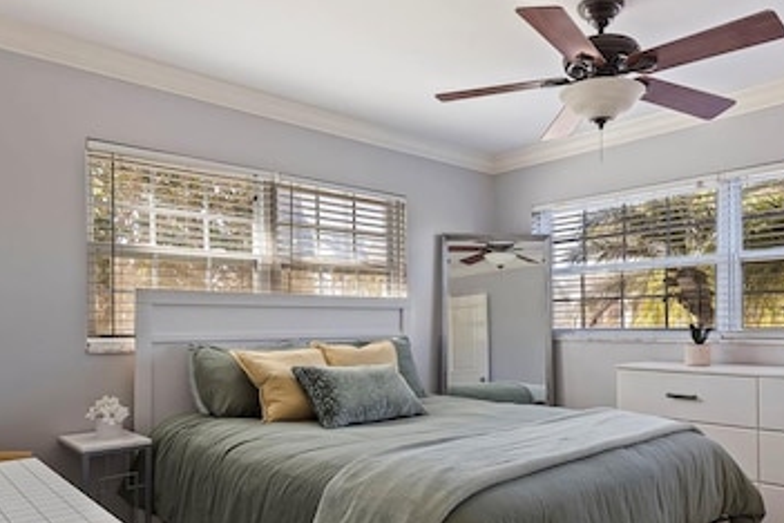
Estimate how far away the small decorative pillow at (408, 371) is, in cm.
378.9
